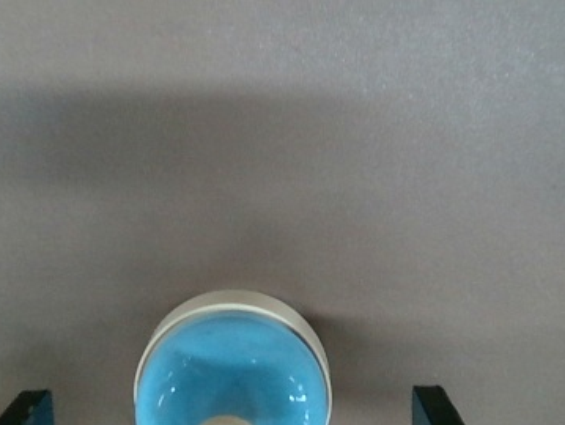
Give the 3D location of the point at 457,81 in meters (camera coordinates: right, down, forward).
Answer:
(0.054, -0.041, 0.187)

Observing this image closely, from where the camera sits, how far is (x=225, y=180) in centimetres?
19.5

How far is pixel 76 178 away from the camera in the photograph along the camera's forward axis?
0.645ft

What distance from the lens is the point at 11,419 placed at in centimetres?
13.3

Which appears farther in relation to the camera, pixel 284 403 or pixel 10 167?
pixel 10 167

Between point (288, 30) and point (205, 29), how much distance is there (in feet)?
0.085

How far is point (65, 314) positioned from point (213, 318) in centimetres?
5.6

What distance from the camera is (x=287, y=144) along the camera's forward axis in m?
0.192

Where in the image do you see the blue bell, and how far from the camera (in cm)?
(235, 400), 17.3 cm

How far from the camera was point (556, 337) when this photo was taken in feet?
0.665

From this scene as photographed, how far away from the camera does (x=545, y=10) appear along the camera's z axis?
0.182m

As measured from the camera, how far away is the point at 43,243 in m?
0.201

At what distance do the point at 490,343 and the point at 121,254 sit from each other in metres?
0.125

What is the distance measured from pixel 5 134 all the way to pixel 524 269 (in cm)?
17.4

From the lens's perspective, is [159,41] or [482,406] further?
[482,406]

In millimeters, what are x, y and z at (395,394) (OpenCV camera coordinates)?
(38, 61, 208)

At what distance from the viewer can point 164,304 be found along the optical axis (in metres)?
0.205
